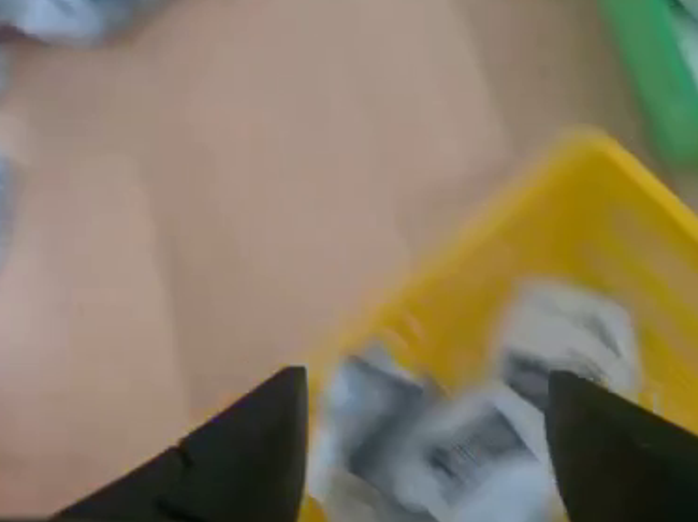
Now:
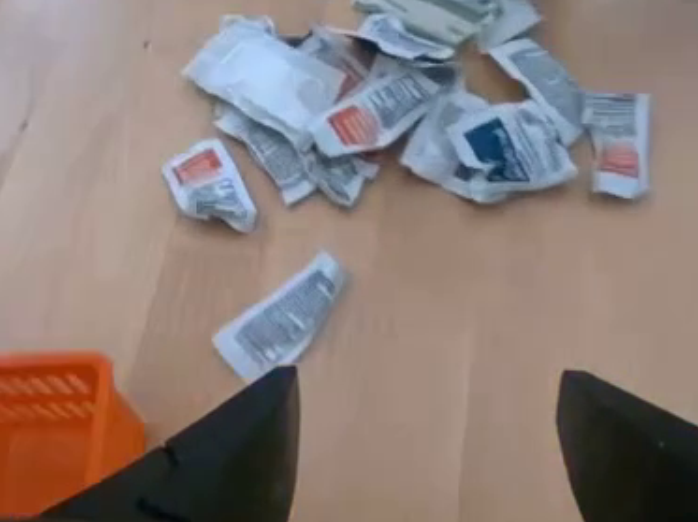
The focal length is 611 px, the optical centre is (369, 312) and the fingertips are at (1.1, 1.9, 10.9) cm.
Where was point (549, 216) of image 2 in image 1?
[178, 20]
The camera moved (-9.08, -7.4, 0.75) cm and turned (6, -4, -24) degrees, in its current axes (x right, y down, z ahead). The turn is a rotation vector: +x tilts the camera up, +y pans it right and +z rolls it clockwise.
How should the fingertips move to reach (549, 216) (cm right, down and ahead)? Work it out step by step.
Match in image 1: (178, 20)
Lens distortion: small
With the camera's turn undone = (178, 20) rotated by (-6, 4, 24) degrees = (344, 57)
Shift in x = 344 - 549 = -205 px
Pixels from centre = 344 - 369 = -25 px
Depth = (focal length * move right - pixels from centre * move ahead) / shift = (611 * (-9.08) - (-25) * 0.75) / (-205) = (-5547.88 - (-18.75)) / (-205) = -5529.13 / (-205) = 27.0 cm
Right of the camera = (x - centre x) * depth / focal length = (549 - 369) * 27.0 / 611 = 8.0 cm
Down from the camera = (y - centre y) * depth / focal length = (216 - 312) * 27.0 / 611 = -4.2 cm
Offset = (right, down, depth) - fingertips = (8.0, -4.2, 27.0) - (1.1, 1.9, 10.9) = (6.9, -6.1, 16.1) cm
Between the fingers? no
